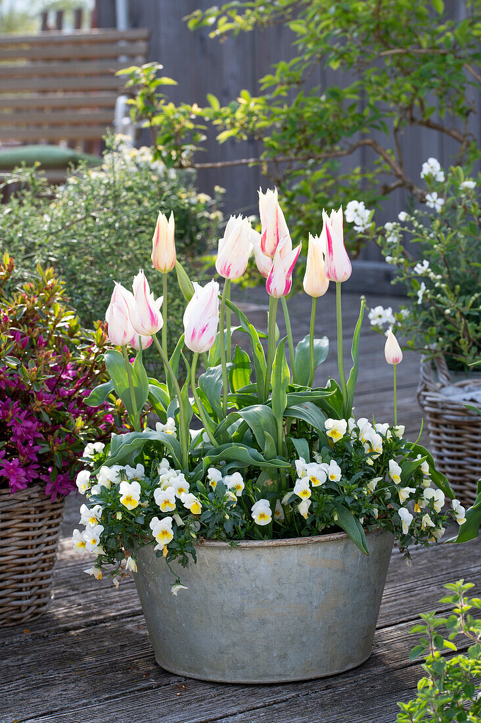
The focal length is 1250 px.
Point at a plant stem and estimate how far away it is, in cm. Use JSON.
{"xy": [223, 349], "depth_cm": 187.1}
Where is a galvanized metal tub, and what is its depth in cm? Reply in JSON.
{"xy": [265, 608], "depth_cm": 185.9}
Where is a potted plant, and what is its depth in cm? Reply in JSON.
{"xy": [253, 472], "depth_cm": 194.9}
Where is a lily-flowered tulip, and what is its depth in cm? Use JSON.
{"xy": [336, 248], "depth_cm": 184.0}
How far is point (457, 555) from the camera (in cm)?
238.9
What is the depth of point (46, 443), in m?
2.09
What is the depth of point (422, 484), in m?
1.96
